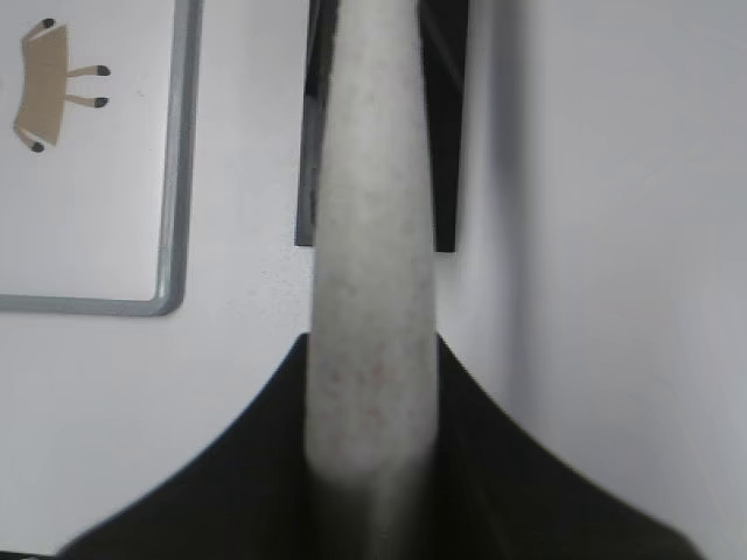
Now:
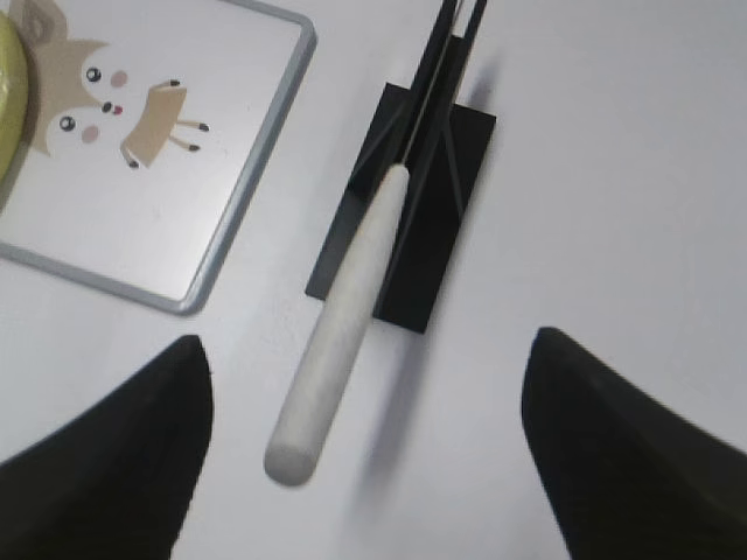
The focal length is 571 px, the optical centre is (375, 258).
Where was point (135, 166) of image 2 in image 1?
[40, 148]
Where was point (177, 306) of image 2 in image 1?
[152, 306]
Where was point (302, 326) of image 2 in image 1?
[306, 285]
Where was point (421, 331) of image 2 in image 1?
[452, 249]
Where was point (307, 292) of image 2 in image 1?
[297, 243]
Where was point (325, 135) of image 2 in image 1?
[258, 33]
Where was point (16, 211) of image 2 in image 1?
out of view
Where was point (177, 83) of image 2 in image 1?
[52, 21]
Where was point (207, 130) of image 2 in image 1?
[108, 73]
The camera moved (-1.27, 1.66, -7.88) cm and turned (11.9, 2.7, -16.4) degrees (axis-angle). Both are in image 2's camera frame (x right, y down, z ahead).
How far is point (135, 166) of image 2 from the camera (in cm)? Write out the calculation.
Same point in image 1: (40, 148)
Lens distortion: small
Without the rotation = (40, 148) rotated by (-11.9, -2.7, 16.4) degrees = (44, 172)
Shift in x = 44 − 135 = -91 px
Pixels from centre = 44 − 375 = -331 px
Depth = (focal length × move right − pixels from centre × move ahead) ÷ shift = (571 × (-1.27) − (-331) × (-7.88)) ÷ (-91) = (-725.17 − 2608.28) ÷ (-91) = -3333.45 ÷ (-91) = 36.6 cm
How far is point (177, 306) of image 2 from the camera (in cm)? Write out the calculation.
Same point in image 1: (152, 306)
Lens distortion: small
Without the rotation = (152, 306) rotated by (-11.9, -2.7, 16.4) degrees = (92, 356)
Shift in x = 92 − 177 = -85 px
Pixels from centre = 92 − 375 = -283 px
Depth = (focal length × move right − pixels from centre × move ahead) ÷ shift = (571 × (-1.27) − (-283) × (-7.88)) ÷ (-85) = (-725.17 − 2230.04) ÷ (-85) = -2955.21 ÷ (-85) = 34.8 cm
